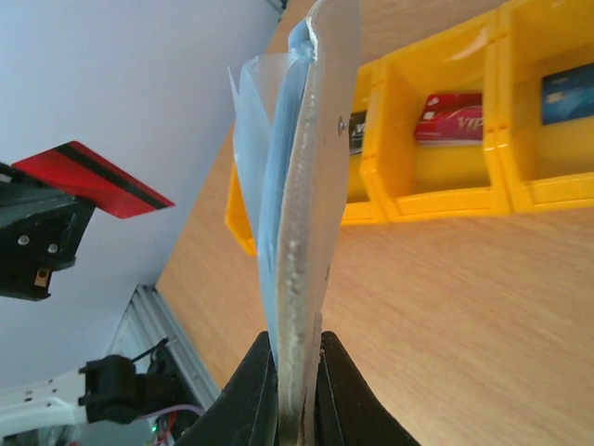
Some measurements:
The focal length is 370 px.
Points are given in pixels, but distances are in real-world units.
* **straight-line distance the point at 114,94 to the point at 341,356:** 30 inches
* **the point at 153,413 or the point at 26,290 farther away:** the point at 153,413
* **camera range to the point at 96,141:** 28 inches
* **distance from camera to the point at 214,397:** 22 inches
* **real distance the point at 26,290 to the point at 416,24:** 21 inches
